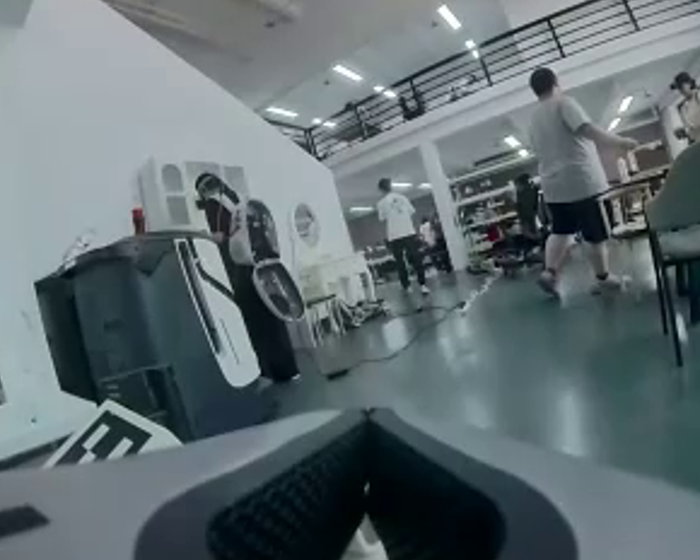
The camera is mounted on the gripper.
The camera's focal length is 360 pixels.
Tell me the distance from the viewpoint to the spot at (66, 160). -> The depth is 83.5 inches.
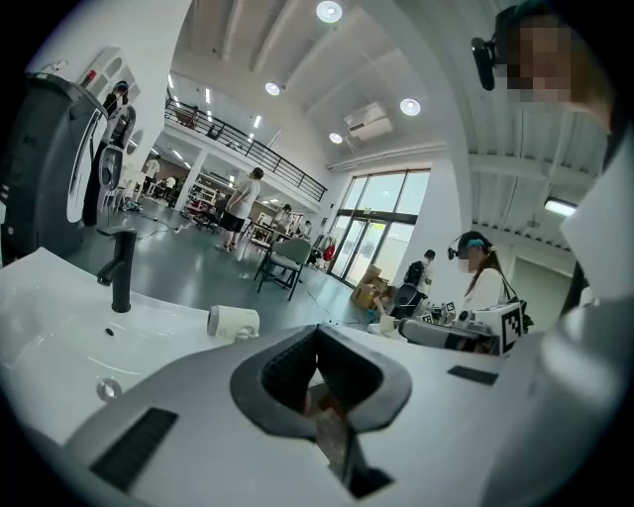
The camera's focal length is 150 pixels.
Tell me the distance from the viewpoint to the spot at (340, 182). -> The depth is 243.3 inches.
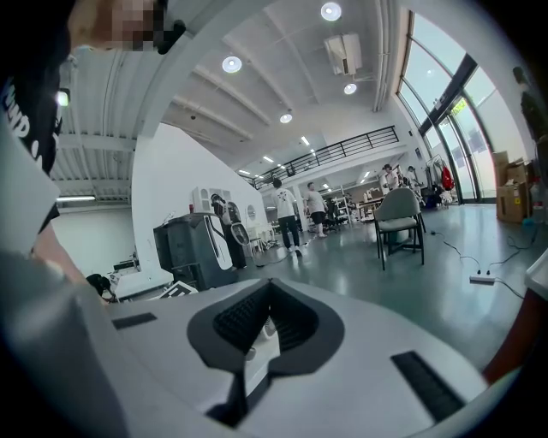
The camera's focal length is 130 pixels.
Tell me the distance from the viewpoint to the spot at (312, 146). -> The depth is 298.9 inches.
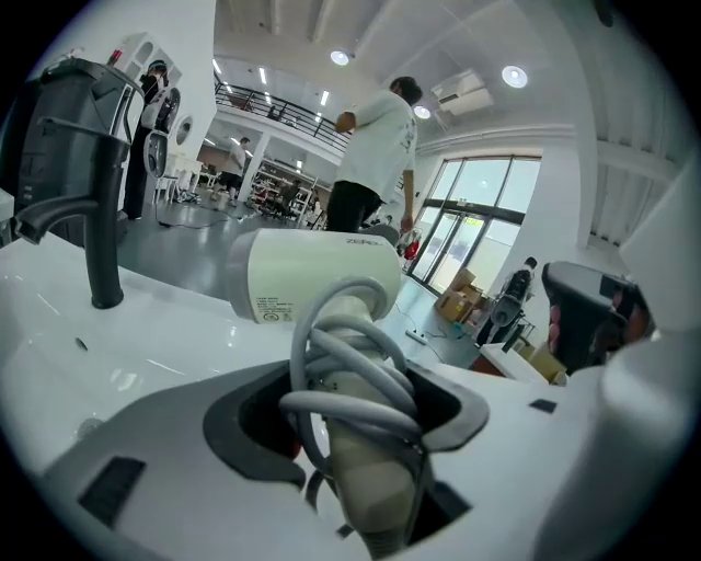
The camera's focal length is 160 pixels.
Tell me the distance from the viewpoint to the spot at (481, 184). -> The depth is 134.4 inches.
